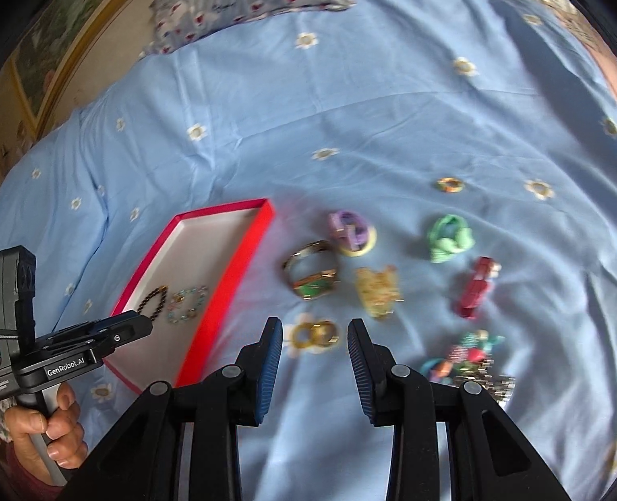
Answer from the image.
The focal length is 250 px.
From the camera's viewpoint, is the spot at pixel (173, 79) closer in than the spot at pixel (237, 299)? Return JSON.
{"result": false}
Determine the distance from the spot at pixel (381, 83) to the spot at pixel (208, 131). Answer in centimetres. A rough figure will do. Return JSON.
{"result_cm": 39}
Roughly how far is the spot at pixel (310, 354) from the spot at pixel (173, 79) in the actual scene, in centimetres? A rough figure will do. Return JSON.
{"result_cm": 67}
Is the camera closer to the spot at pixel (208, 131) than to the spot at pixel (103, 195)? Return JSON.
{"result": true}
